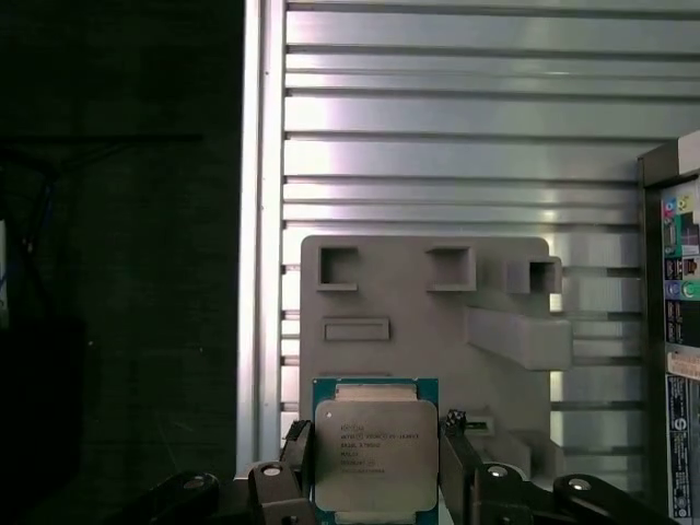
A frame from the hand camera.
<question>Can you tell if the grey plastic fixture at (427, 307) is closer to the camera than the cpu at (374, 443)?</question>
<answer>no</answer>
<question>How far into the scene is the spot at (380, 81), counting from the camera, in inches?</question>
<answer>Depth: 15.4 in.</answer>
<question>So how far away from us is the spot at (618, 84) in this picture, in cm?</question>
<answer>That's 39.3 cm.</answer>
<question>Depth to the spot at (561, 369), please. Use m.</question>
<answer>Its depth is about 0.237 m.</answer>
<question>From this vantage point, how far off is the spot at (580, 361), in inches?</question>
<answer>Maybe 15.1 in.</answer>
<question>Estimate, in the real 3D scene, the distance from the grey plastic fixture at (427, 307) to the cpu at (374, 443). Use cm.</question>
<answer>Straight line: 23.5 cm.</answer>
